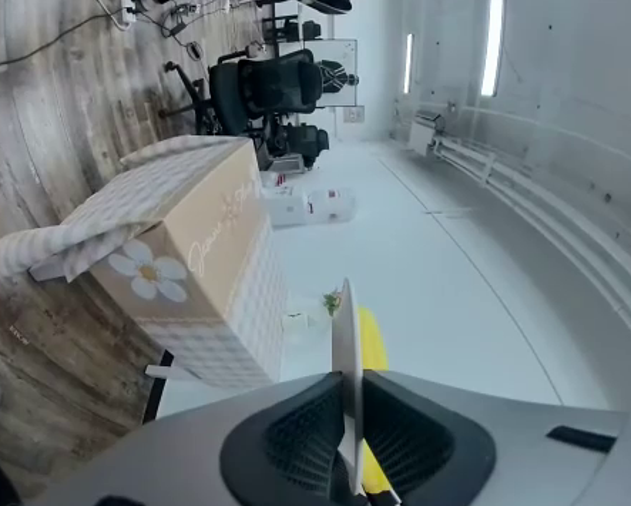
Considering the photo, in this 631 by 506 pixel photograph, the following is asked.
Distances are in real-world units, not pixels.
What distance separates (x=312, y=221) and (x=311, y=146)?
1.399m

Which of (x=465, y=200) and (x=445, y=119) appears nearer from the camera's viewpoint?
(x=465, y=200)

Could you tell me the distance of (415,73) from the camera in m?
3.373

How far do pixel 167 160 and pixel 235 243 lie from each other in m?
0.458

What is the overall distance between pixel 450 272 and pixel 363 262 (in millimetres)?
637

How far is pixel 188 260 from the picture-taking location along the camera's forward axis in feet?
1.226

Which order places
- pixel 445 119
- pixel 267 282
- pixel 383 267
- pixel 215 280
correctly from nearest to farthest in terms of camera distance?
pixel 215 280 → pixel 267 282 → pixel 383 267 → pixel 445 119

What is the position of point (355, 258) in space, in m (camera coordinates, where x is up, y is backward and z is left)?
(-0.040, -1.555, -0.292)

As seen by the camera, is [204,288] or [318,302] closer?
[204,288]

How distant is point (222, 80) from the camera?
1.115 m

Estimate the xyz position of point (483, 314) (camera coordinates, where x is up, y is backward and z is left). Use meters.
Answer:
(-0.369, -1.036, -1.013)

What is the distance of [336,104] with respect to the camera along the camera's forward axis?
3.345 m

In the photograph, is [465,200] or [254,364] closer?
[254,364]

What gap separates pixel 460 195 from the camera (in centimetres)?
233.6

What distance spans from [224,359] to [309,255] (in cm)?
108.7

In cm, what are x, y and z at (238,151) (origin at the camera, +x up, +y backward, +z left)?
(31.8, -63.9, 24.6)

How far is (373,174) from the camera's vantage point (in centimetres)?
300.1

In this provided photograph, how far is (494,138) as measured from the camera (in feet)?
7.236

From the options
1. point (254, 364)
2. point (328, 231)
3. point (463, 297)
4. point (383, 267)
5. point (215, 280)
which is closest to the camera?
point (215, 280)

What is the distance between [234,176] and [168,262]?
340 millimetres

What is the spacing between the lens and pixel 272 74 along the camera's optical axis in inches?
54.84

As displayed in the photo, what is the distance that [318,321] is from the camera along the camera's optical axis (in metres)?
1.029

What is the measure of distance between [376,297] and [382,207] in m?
1.236
